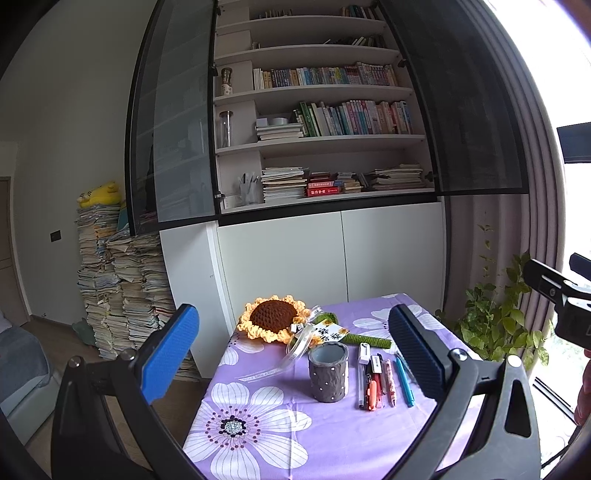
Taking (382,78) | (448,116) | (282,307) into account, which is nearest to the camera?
(282,307)

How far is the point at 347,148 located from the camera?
1.084 m

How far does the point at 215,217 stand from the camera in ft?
2.762

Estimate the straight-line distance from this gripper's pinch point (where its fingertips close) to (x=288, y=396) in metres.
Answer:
0.340

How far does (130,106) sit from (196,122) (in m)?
0.405

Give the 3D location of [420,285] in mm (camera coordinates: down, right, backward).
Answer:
(214, 598, -962)

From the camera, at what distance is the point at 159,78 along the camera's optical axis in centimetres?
44.5

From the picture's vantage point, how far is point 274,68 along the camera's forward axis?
97.2 centimetres

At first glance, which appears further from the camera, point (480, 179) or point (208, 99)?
point (208, 99)

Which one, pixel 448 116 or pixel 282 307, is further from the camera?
pixel 448 116

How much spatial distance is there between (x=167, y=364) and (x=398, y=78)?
1443 millimetres

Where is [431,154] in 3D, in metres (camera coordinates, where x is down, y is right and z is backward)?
(-0.413, 0.644, -0.883)

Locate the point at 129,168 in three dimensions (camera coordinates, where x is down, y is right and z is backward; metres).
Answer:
(-0.161, -0.368, -0.379)

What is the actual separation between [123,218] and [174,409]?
1.094 m

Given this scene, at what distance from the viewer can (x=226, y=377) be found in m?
0.415

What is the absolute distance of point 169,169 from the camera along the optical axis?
0.562m

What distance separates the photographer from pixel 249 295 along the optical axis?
93.9cm

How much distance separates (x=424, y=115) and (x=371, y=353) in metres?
1.061

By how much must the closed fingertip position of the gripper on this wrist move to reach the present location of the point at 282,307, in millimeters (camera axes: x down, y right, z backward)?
(146, -40, -470)

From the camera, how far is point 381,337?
0.506 metres

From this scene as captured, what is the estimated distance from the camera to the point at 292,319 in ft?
1.905

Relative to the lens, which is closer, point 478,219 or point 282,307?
point 282,307

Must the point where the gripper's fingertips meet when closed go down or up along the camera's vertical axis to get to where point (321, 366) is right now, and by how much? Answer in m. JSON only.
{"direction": "down", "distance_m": 0.163}

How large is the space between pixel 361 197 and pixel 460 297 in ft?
2.356

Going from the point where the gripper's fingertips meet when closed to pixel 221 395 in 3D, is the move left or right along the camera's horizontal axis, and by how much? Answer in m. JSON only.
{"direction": "left", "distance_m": 0.148}

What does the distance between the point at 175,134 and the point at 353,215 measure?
730 mm

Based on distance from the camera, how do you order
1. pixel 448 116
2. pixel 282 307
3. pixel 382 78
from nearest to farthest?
pixel 282 307, pixel 448 116, pixel 382 78
